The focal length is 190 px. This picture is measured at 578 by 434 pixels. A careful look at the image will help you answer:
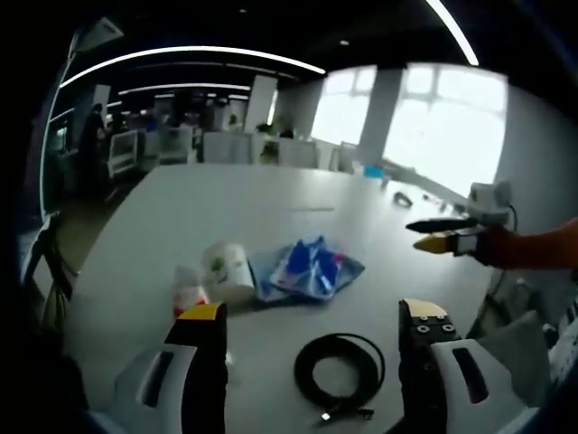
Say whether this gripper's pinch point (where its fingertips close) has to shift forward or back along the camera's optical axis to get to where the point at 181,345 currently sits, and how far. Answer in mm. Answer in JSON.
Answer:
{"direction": "back", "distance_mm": 67}

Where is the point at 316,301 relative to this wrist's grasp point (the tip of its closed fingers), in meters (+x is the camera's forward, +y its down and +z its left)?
(0.173, 0.079, -0.018)

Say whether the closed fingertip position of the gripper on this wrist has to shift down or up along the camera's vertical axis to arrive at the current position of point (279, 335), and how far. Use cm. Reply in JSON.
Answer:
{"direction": "down", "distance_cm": 10.3}

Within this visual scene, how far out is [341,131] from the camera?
136.66 inches

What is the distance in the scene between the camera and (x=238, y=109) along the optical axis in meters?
4.67

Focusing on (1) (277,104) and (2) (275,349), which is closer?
(2) (275,349)

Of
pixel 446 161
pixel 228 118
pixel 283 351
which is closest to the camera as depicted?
pixel 283 351

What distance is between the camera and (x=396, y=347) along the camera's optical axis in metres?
0.23

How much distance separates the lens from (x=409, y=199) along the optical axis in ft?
3.29

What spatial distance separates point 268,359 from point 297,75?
19.226 feet

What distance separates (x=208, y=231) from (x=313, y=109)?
15.315ft

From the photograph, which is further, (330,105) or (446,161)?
(330,105)

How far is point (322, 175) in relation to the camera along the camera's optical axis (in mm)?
1120

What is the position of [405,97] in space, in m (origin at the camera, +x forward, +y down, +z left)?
(2.176, -1.909, -1.490)

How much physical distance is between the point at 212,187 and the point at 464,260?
981 millimetres

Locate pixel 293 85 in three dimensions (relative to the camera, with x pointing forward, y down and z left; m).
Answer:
(4.895, -4.310, 0.440)

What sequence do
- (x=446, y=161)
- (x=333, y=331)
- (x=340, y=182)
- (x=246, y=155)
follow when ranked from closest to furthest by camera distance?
1. (x=333, y=331)
2. (x=340, y=182)
3. (x=246, y=155)
4. (x=446, y=161)

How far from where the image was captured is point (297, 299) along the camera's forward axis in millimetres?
290

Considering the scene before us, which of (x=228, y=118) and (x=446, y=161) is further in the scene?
(x=228, y=118)

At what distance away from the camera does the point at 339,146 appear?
3431mm

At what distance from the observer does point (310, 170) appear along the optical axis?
1.19 metres

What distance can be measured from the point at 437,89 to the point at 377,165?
1608 mm

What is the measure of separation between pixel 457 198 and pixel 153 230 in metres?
2.64

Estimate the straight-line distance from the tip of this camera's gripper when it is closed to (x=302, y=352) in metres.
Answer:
0.14

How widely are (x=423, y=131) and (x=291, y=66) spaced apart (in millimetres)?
3889

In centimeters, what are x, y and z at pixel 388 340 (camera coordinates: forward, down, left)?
(24.2, 18.5, -12.9)

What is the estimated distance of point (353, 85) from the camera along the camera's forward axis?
9.884ft
